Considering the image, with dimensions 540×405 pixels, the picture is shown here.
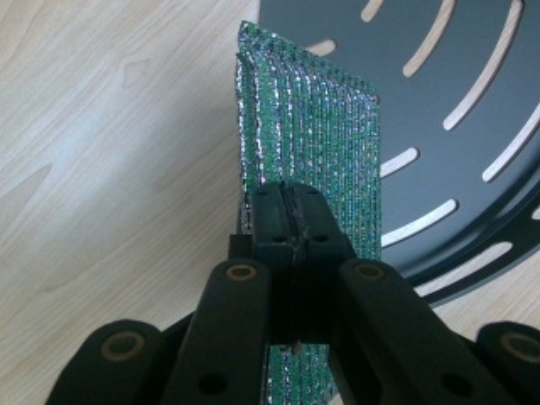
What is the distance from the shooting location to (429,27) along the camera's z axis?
0.220m

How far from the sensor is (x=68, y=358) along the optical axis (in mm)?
217

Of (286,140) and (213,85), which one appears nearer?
(286,140)

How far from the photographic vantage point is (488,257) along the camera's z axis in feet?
0.726

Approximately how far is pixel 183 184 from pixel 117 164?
4.0 centimetres

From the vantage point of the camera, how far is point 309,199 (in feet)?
0.347

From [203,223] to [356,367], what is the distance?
0.520ft

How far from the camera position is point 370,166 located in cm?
17.5

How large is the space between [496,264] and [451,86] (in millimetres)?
105

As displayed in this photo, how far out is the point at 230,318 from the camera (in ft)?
0.201

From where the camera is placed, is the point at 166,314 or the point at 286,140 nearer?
the point at 286,140

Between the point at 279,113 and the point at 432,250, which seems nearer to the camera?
the point at 279,113

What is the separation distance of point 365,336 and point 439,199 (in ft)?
0.617

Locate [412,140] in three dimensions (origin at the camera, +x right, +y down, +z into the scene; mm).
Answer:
(85, -37, 224)

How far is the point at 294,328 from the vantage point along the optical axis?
8.6 centimetres

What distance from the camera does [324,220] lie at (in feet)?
0.304

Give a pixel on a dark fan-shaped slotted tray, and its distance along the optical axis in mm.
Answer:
(481, 83), 225 mm

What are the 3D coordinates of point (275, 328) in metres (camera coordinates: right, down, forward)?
(0.001, 0.030, 0.086)
